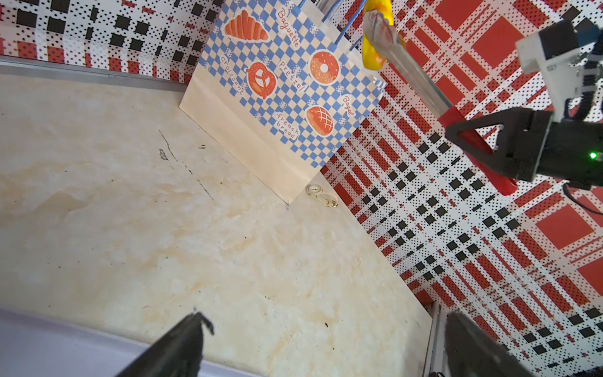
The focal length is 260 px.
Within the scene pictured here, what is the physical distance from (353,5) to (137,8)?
472 millimetres

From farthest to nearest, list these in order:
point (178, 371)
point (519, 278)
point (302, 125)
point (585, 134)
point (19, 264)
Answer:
point (519, 278)
point (302, 125)
point (19, 264)
point (585, 134)
point (178, 371)

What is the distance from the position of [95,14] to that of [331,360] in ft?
2.03

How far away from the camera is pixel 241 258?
1.328 feet

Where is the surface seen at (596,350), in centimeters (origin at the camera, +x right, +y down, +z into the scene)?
(63.1, 32.5, 51.1)

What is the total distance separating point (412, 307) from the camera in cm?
59.8

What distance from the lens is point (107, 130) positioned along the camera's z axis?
399 millimetres

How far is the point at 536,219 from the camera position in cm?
52.3

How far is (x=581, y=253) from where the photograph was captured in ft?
1.62

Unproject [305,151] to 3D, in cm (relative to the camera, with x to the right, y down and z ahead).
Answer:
(1.0, -6.4, 47.5)

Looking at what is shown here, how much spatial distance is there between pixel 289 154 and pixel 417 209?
38.0 centimetres

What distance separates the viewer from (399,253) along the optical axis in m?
0.70

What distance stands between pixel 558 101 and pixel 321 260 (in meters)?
0.41

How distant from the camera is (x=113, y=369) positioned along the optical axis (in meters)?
0.26

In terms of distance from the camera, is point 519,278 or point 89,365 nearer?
point 89,365

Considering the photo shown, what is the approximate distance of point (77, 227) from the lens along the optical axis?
308 mm

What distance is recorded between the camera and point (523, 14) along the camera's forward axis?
18.38 inches

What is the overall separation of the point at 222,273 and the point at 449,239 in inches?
21.37

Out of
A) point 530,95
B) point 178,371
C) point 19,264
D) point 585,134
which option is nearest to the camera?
point 178,371

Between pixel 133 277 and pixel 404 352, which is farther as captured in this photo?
pixel 404 352

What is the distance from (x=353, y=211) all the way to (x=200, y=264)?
49.1 centimetres

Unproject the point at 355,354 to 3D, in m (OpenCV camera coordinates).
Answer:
(0.088, 0.250, 0.422)

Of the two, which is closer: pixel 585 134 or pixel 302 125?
pixel 585 134
